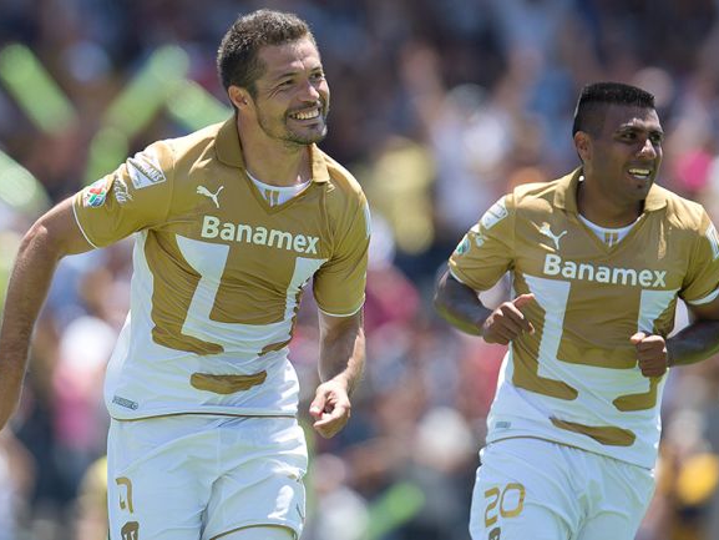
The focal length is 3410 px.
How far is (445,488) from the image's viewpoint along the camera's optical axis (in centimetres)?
2611

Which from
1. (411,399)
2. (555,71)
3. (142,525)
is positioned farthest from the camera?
(555,71)

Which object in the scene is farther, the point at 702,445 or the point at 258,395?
the point at 702,445

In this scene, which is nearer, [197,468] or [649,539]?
[197,468]

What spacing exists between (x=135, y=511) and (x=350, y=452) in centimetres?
1346

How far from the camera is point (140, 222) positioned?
13.4 m

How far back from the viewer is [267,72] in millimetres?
13433

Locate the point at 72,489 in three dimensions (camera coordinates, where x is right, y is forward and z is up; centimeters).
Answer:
(-225, 2686, -172)

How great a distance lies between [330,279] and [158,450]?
121cm

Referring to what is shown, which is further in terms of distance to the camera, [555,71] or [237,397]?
[555,71]

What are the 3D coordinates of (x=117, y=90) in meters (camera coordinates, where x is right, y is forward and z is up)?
(-2.41, 34.02, 1.79)

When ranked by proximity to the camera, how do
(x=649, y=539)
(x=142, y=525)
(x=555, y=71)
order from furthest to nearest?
(x=555, y=71)
(x=649, y=539)
(x=142, y=525)

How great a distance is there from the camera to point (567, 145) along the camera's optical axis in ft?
106

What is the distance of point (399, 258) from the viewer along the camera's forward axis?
30889mm

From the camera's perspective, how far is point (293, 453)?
13.7 metres

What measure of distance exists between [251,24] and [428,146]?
18.8 m

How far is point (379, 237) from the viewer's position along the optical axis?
98.7ft

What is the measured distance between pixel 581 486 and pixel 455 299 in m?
1.08

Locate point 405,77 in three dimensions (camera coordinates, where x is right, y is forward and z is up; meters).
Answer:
(0.46, 33.90, 1.91)

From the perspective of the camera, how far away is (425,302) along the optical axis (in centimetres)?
2984

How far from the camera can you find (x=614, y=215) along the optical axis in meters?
14.8

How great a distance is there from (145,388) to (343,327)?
112 cm

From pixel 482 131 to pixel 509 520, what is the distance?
728 inches
